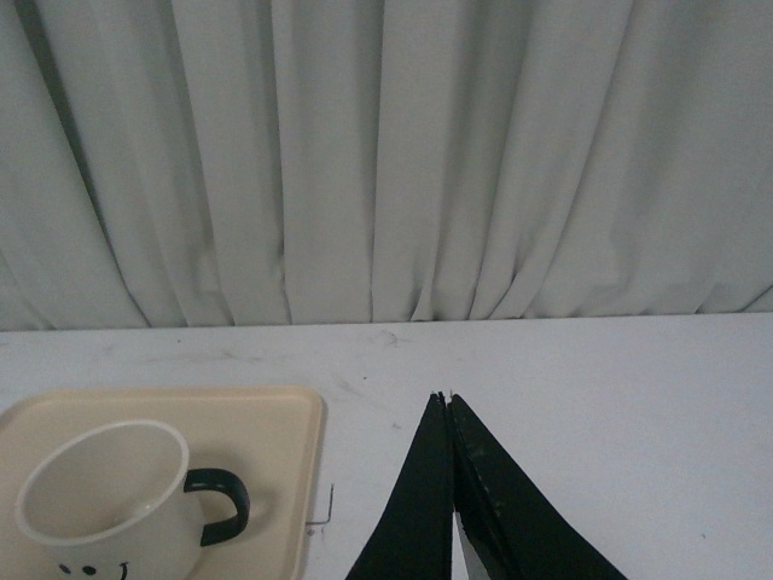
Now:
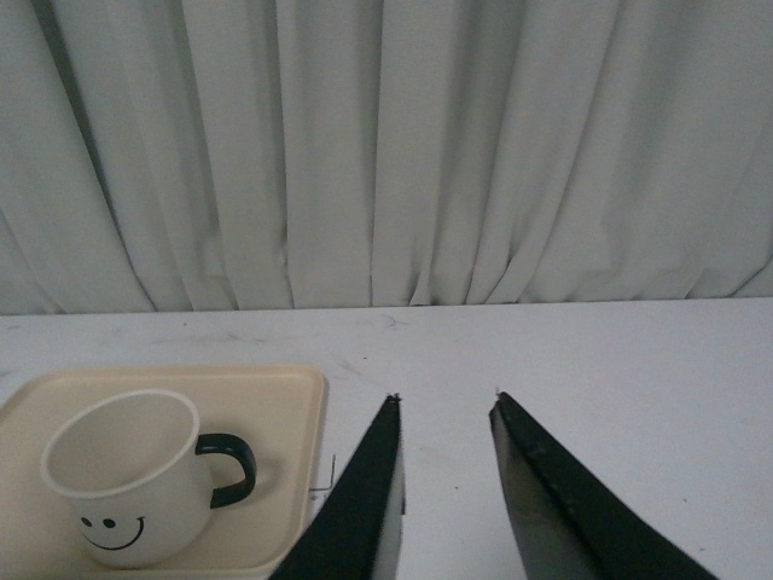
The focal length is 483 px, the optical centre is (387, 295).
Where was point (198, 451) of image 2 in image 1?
[187, 488]
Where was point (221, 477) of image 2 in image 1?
[213, 510]
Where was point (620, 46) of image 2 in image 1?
[631, 55]
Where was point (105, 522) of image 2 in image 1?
[85, 569]
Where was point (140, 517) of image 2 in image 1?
[123, 563]
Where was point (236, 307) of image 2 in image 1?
[231, 323]
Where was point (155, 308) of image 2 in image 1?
[148, 324]
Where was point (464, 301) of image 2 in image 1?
[467, 316]
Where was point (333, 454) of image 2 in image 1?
[332, 484]
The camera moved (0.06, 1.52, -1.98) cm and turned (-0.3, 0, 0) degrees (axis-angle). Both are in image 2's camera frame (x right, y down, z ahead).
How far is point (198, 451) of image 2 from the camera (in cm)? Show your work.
Match in image 1: (187, 488)
Lens distortion: small
Corrected for the turn = (187, 488) rotated by (0.3, 0, 0) degrees = (187, 485)
Parallax in y = 485 − 451 = 34 px
Pixels from centre = 485 − 295 = 190 px
Depth = (focal length × move down − pixels from centre × move ahead) ÷ parallax = (483 × 1.52 − 190 × (-1.98)) ÷ 34 = (734.16 − (-376.2)) ÷ 34 = 1110.36 ÷ 34 = 32.7 cm
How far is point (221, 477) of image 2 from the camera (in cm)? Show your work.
Match in image 1: (213, 510)
Lens distortion: small
Corrected for the turn = (213, 510) rotated by (0.3, 0, 0) degrees = (213, 507)
Parallax in y = 507 − 477 = 30 px
Pixels from centre = 507 − 295 = 212 px
Depth = (focal length × move down − pixels from centre × move ahead) ÷ parallax = (483 × 1.52 − 212 × (-1.98)) ÷ 30 = (734.16 − (-419.76)) ÷ 30 = 1153.92 ÷ 30 = 38.5 cm
